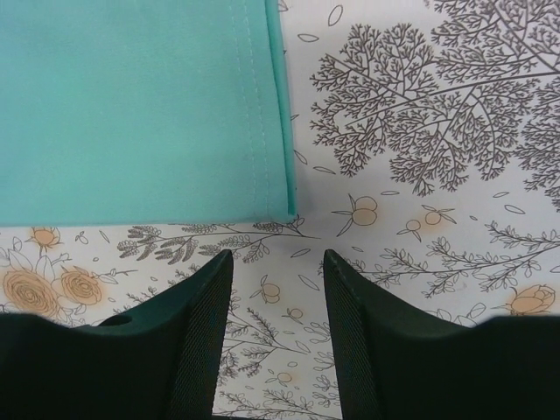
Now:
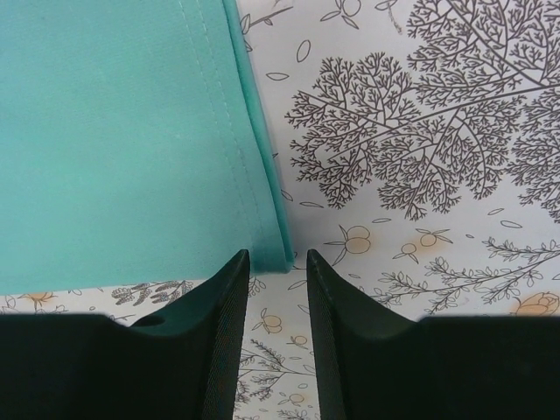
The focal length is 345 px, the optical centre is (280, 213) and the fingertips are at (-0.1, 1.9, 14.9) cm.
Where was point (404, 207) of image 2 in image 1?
[413, 182]
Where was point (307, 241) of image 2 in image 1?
[315, 207]
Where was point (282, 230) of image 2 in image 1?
[289, 185]
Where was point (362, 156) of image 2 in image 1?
[379, 125]
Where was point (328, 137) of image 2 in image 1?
[348, 103]
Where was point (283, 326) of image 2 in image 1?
[281, 297]
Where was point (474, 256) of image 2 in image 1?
[476, 240]
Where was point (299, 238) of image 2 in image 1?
[308, 204]
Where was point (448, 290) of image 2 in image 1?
[447, 274]
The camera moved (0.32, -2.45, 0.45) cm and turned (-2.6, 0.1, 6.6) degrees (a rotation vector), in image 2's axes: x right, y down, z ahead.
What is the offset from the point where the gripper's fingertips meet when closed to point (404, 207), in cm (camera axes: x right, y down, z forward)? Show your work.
Same point in image 1: (413, 182)
Lens distortion: small
Corrected for the turn = (413, 182) rotated by (2.6, -0.1, -6.6) degrees = (408, 151)
Disparity in y = 151 − 207 = -56 px
Pixels from centre = 151 − 213 = -62 px
Depth = (focal length × move down − pixels from centre × move ahead) ÷ disparity = (345 × (-2.45) − (-62) × 0.45) ÷ (-56) = (-845.25 − (-27.9)) ÷ (-56) = -817.35 ÷ (-56) = 14.6 cm
Right of the camera = (x − centre x) × depth ÷ focal length = (404 − 280) × 14.6 ÷ 345 = 5.2 cm
Down from the camera = (y − centre y) × depth ÷ focal length = (207 − 213) × 14.6 ÷ 345 = -0.3 cm
Offset = (right, down, depth) − fingertips = (5.2, -0.3, 14.6) − (-0.1, 1.9, 14.9) = (5.3, -2.2, -0.3) cm
If I closed now, would that point be between the fingertips? no
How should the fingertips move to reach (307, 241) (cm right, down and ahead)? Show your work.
Same point in image 1: (315, 207)
Lens distortion: small
Corrected for the turn = (315, 207) rotated by (2.6, -0.1, -6.6) degrees = (313, 187)
Disparity in y = 187 − 241 = -54 px
Pixels from centre = 187 − 213 = -26 px
Depth = (focal length × move down − pixels from centre × move ahead) ÷ disparity = (345 × (-2.45) − (-26) × 0.45) ÷ (-54) = (-845.25 − (-11.7)) ÷ (-54) = -833.55 ÷ (-54) = 15.4 cm
Right of the camera = (x − centre x) × depth ÷ focal length = (307 − 280) × 15.4 ÷ 345 = 1.2 cm
Down from the camera = (y − centre y) × depth ÷ focal length = (241 − 213) × 15.4 ÷ 345 = 1.2 cm
Offset = (right, down, depth) − fingertips = (1.2, 1.2, 15.4) − (-0.1, 1.9, 14.9) = (1.3, -0.7, 0.5) cm
If I closed now, would that point be between the fingertips? maybe
